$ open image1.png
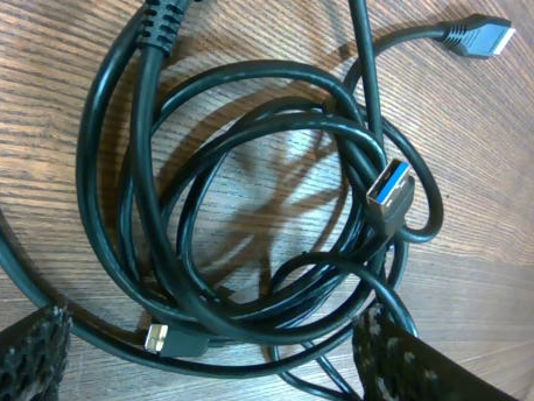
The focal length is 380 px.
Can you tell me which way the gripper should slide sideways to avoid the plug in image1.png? Left
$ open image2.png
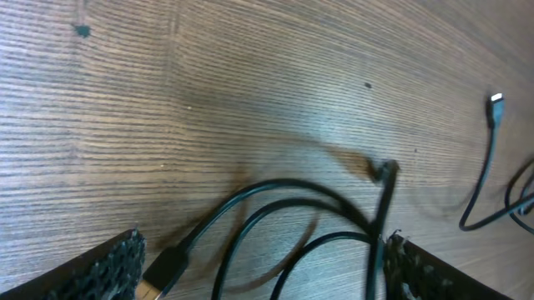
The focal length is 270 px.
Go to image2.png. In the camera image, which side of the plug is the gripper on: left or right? Left
